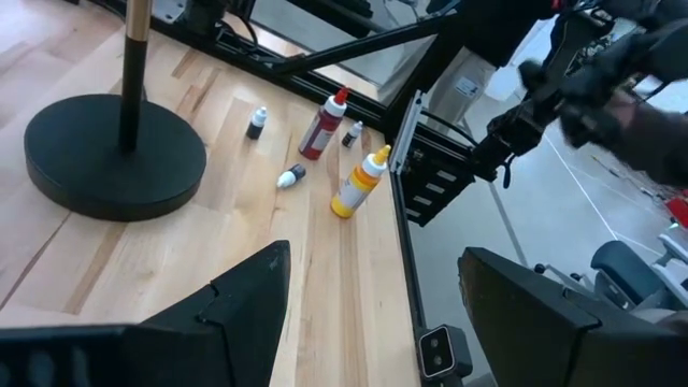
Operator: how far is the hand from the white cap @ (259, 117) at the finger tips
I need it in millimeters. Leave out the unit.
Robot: 393
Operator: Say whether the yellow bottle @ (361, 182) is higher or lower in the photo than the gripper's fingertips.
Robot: higher
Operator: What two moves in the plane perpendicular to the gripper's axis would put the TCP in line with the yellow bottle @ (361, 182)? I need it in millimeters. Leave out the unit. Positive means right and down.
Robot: [7, 74]
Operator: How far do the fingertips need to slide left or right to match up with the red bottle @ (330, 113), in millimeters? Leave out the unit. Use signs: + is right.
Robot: -33
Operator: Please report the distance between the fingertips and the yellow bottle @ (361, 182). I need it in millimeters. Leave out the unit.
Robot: 320
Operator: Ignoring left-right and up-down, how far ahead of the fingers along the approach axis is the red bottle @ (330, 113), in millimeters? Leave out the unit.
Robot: 376
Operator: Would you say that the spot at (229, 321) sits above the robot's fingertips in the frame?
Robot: no
